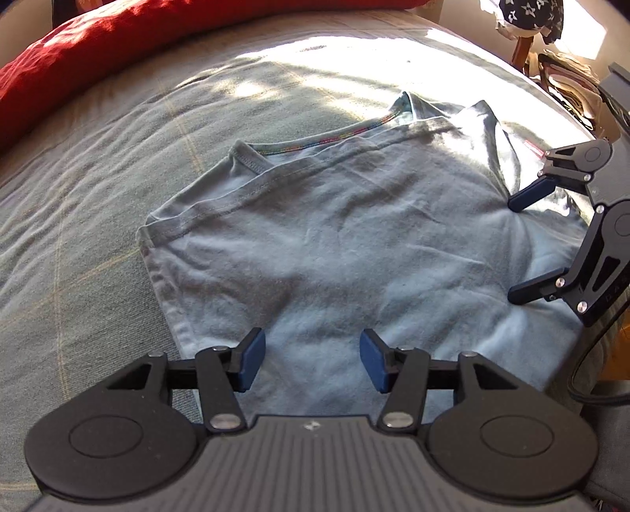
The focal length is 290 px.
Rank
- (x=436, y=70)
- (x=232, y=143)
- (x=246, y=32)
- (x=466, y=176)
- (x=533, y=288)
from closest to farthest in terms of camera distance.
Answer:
1. (x=533, y=288)
2. (x=466, y=176)
3. (x=232, y=143)
4. (x=436, y=70)
5. (x=246, y=32)

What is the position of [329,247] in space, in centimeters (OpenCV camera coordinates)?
(1.2, -1.3, 20.5)

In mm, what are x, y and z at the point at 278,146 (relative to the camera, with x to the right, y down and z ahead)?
(-31, -108, 249)

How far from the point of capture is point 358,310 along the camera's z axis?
18.6 cm

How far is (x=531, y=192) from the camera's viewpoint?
0.200m

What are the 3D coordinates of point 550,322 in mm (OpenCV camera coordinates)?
(183, 43, 168)

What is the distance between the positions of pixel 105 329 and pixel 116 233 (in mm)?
84

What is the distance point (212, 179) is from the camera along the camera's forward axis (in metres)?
0.227

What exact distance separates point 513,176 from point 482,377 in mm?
241

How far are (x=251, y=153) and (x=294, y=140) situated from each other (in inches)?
1.66

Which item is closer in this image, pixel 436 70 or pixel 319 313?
pixel 319 313

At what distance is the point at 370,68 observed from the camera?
1.113 feet

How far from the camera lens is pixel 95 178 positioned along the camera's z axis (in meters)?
0.250

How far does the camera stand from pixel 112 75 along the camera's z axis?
38.2 cm

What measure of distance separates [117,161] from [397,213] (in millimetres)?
296

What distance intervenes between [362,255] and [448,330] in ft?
0.260

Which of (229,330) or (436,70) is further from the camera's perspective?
(436,70)

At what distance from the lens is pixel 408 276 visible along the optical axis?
19.6cm

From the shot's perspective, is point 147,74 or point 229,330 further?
point 147,74

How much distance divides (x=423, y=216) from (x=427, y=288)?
0.059 meters

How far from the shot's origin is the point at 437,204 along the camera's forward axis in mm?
217

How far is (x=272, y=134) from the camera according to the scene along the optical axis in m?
0.261

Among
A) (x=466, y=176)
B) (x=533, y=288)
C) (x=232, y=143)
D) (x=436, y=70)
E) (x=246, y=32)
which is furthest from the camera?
(x=246, y=32)
